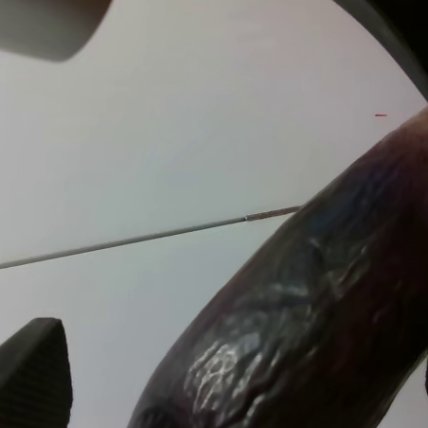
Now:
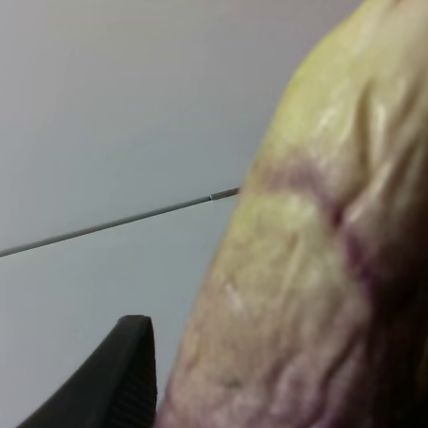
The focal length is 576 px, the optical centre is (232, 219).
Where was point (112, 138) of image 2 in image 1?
[158, 155]
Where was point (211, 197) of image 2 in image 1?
[246, 218]
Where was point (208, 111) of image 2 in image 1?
[249, 135]
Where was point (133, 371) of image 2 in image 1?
on the gripper
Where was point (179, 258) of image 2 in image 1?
[214, 271]
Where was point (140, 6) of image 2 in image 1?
[191, 33]
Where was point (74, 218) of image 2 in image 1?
[119, 227]
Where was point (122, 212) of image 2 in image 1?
[164, 225]
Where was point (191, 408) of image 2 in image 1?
moved
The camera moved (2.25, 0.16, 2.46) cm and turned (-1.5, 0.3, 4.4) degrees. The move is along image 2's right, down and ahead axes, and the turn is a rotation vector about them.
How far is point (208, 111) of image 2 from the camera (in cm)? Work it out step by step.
In image 1: (249, 135)
Lens distortion: small
With the camera's turn undone = (249, 135) rotated by (1.5, -0.3, -4.4) degrees = (239, 119)
Shift in x = 239 - 208 = 31 px
Pixels from centre = 239 - 232 = 7 px
Depth = (focal length * move right - pixels from centre * move ahead) / shift = (576 * 2.25 - 7 * 2.46) / 31 = (1296 - 17.22) / 31 = 1278.78 / 31 = 41.3 cm
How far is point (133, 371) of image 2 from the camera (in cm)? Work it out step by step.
In image 1: it moves with the camera, so can't triangulate
Estimated depth: about 9.2 cm
